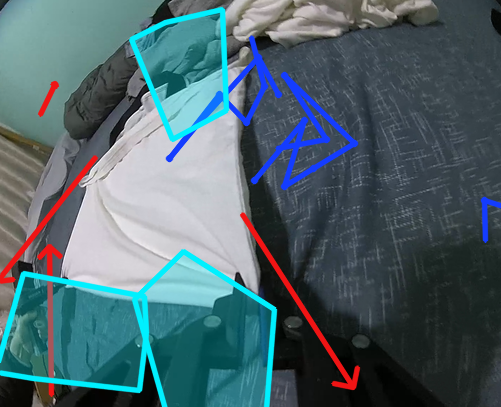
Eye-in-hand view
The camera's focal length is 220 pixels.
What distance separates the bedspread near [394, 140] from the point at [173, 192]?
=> roughly 18.5 cm
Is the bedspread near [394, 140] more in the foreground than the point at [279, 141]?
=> yep
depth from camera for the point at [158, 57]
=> It's about 36.3 cm away.
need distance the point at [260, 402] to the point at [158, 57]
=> Just about 56.0 cm.
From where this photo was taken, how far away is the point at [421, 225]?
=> About 9.6 cm from the camera.
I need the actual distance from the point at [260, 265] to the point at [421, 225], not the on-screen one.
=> Looks like 10.9 cm.
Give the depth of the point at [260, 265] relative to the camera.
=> Approximately 14.6 cm.
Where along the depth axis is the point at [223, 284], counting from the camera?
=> 13.1 cm from the camera.
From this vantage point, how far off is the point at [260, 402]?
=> It's roughly 9.7 cm from the lens.
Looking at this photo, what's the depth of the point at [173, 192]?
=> 19.0 cm or so.
